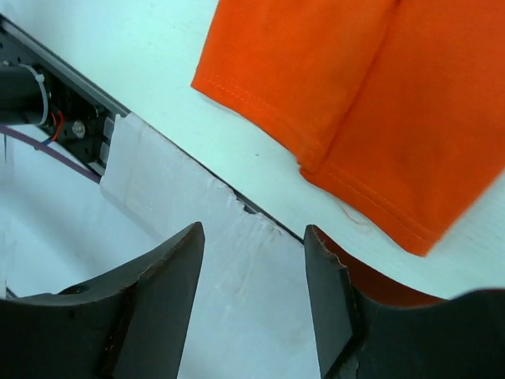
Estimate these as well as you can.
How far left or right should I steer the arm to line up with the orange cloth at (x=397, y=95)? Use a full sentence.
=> With respect to the gripper tips, the lateral displacement of the orange cloth at (x=397, y=95) is 79 millimetres right.
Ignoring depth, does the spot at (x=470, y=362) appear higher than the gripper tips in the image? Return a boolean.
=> False.
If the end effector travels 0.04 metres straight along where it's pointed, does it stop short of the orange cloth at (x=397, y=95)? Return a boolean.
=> true
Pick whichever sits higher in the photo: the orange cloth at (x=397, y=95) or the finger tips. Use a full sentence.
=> The orange cloth at (x=397, y=95) is higher in the photo.
